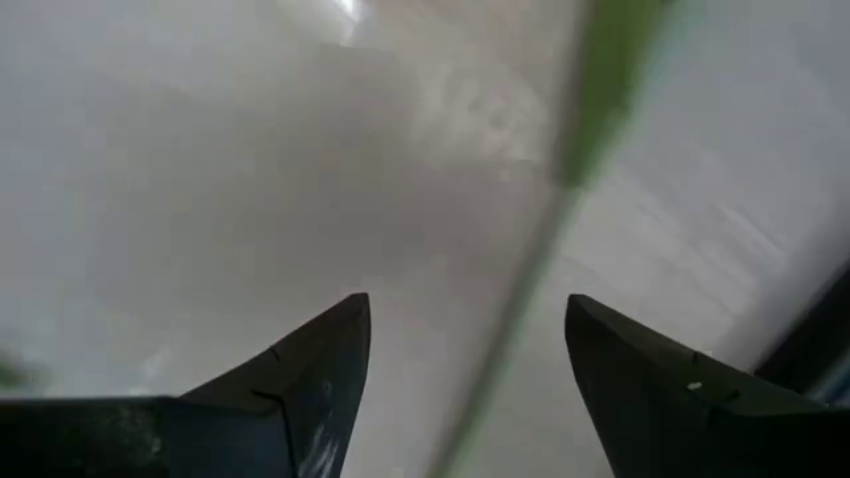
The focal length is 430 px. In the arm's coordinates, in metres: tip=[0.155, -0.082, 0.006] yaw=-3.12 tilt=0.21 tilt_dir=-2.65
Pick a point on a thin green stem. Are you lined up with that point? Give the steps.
Thin green stem: pixel (513, 315)
Going straight down, the gripper lands at: (457, 291)
Gap right in the image: about 0.018 m
Gap up in the image: about -0.009 m
Image right, in the arm's axes = (cos(yaw), sin(yaw)) = (cos(-3.12), sin(-3.12)) = (-1.000, -0.022)
Image up, in the arm's axes = (-sin(yaw), cos(yaw)) = (0.022, -1.000)
Move = gap right * image right + gap up * image up = 0.018 * (-1.000, -0.022) + (-0.009) * (0.022, -1.000) = (-0.018, 0.009) m
Target = tip + move = (0.155, -0.082) + (-0.018, 0.009) = (0.137, -0.073) m
Length of the move = sqrt((-0.018)^2 + 0.009^2) = 0.02012 m
Lined up (within 0.02 m)? 0.02012 >= 0.02, so no
